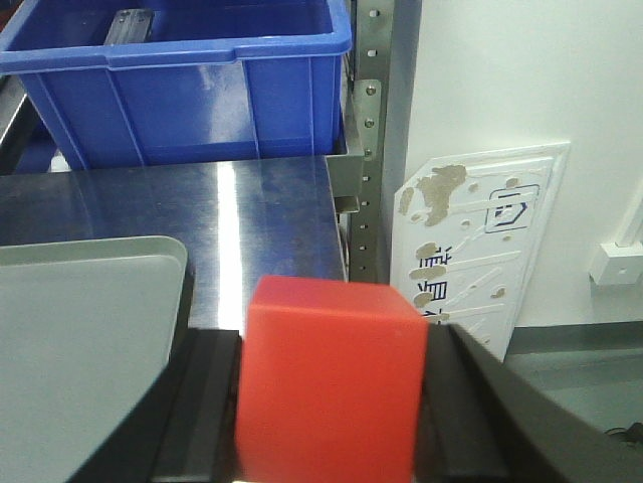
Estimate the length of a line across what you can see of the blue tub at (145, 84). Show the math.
True size ≈ 31.4 cm
Edge pixels: (24, 84), (339, 84)
Size in the image = 339 − 24 = 315 px
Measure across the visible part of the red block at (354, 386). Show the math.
True size ≈ 3.2 cm
Edge pixels: (240, 376), (420, 392)
Size in the image = √((420 − 240)² + (392 − 376)²) = 181 px
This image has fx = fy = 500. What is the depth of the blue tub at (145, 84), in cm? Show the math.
Depth = focal length × true size ÷ size in the image = 500 × 31.4 ÷ 315 = 49.8 cm
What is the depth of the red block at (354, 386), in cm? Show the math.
Depth = focal length × true size ÷ size in the image = 500 × 3.2 ÷ 181 = 8.8 cm
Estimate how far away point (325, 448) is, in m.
0.09
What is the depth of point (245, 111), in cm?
54.0
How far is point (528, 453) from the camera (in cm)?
7.0
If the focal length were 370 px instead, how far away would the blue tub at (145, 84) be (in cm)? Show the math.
Depth = focal length × true size ÷ size in the image = 370 × 31.4 ÷ 315 = 36.9 cm
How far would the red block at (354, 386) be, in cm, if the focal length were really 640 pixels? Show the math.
Depth = focal length × true size ÷ size in the image = 640 × 3.2 ÷ 181 = 11.3 cm
